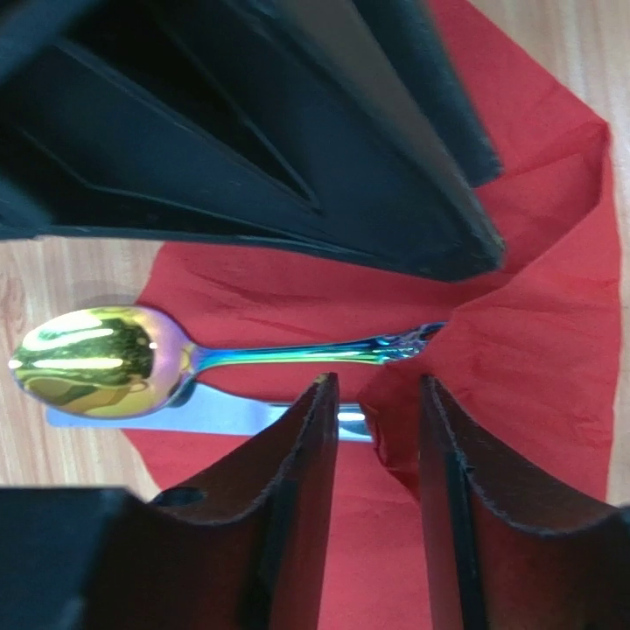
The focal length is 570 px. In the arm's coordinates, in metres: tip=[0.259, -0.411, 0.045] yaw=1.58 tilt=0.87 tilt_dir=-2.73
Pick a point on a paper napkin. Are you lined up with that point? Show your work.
Paper napkin: pixel (528, 355)
Going straight down, the gripper lands at: (418, 373)
Error right in the picture: about 0.033 m
Error up in the picture: about 0.008 m
Picture right, in the arm's axes = (cos(yaw), sin(yaw)) = (cos(1.58), sin(1.58)) = (-0.009, 1.000)
Picture up, in the arm's axes = (-sin(yaw), cos(yaw)) = (-1.000, -0.009)
Move = error right * picture right + error up * picture up = 0.033 * (-0.009, 1.000) + 0.008 * (-1.000, -0.009) = (-0.008, 0.033) m
New position = tip + move = (0.259, -0.411) + (-0.008, 0.033) = (0.251, -0.378) m
Distance to move = sqrt((-0.008)^2 + 0.033^2) = 0.034 m
Lined up (within 0.02 m)? 0.034 >= 0.02, so no
